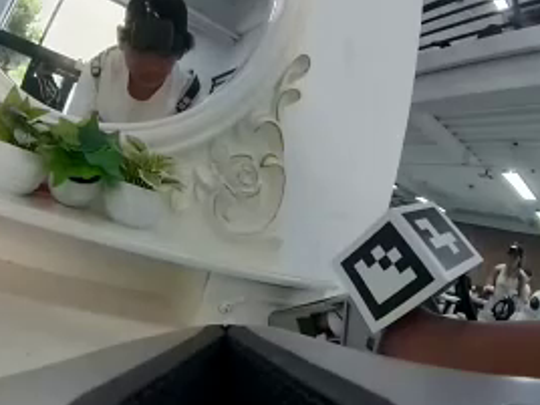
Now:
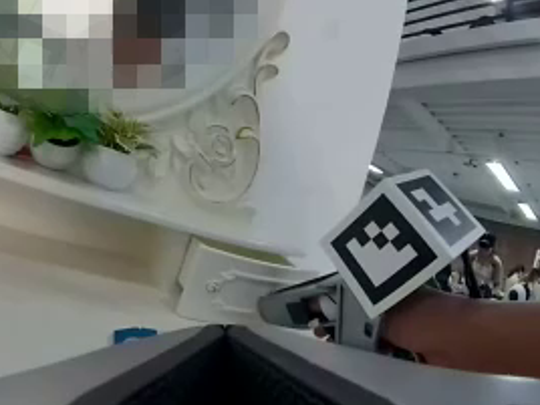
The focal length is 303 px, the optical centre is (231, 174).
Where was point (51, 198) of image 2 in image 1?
[70, 236]
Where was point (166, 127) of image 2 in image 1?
[188, 159]
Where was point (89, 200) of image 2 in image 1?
[112, 240]
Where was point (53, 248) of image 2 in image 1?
[74, 290]
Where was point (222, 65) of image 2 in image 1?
[243, 92]
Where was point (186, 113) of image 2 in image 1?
[209, 143]
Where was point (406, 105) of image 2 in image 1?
[418, 120]
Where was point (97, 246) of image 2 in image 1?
[120, 285]
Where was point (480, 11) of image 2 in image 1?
[487, 20]
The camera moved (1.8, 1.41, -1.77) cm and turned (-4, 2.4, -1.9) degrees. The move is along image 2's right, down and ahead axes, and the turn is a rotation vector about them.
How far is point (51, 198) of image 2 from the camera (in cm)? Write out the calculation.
In image 1: (70, 236)
Lens distortion: too large to triangulate
Estimated depth: about 34.3 cm
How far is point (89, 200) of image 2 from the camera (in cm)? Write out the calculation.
In image 1: (112, 240)
Lens distortion: too large to triangulate
Estimated depth: about 27.2 cm
